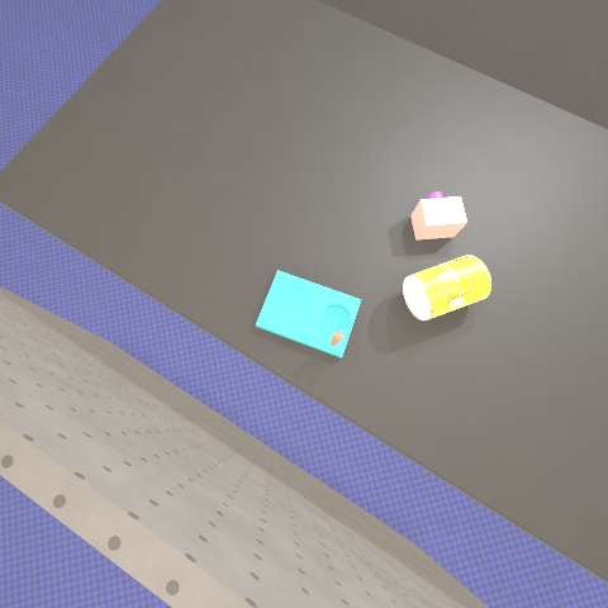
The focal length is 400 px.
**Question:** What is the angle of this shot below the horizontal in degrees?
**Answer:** 73°

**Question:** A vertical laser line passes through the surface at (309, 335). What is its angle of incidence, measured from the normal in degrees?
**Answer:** 1°

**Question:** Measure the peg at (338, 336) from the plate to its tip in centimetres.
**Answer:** 4.1 cm

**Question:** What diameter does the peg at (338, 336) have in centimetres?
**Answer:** 1.4 cm

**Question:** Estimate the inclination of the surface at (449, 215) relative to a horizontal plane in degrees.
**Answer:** 0°

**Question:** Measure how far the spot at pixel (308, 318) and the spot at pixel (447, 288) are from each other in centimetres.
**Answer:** 21.3 cm

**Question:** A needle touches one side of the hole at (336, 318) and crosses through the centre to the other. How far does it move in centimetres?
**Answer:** 4.6 cm

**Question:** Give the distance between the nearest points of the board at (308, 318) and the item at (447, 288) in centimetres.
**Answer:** 6.9 cm

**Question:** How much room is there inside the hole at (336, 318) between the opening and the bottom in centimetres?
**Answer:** 1.0 cm

